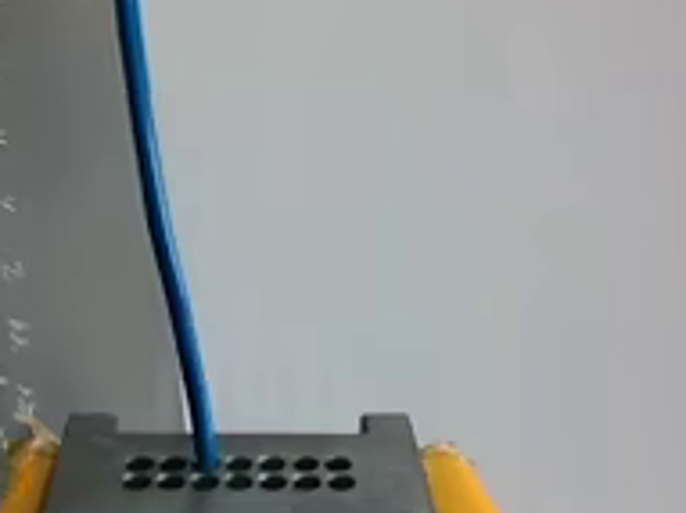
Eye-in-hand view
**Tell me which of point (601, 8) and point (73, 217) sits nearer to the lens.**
Point (73, 217)

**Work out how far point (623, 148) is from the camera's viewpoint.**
40.9 centimetres

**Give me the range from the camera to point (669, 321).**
41.0 centimetres

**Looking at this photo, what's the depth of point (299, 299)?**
36.1 centimetres

